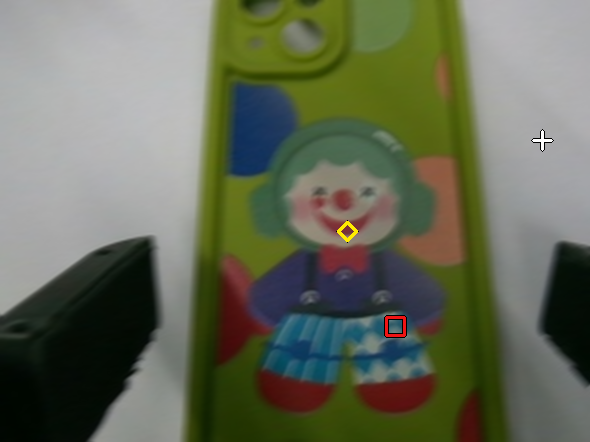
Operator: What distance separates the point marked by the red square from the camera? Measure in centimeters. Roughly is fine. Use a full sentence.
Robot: In camera coordinates, the point marked by the red square has a depth of 10 cm.
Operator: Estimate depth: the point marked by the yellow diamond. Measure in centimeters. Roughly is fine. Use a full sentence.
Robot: The distance between the lens and the point marked by the yellow diamond is 10 cm.
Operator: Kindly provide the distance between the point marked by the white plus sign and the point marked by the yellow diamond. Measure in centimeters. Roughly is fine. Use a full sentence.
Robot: Measured in 3D, the distance from the point marked by the white plus sign to the point marked by the yellow diamond is 7 cm.
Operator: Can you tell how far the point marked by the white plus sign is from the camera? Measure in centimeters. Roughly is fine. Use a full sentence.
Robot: The point marked by the white plus sign appears at a camera distance of 12 cm.
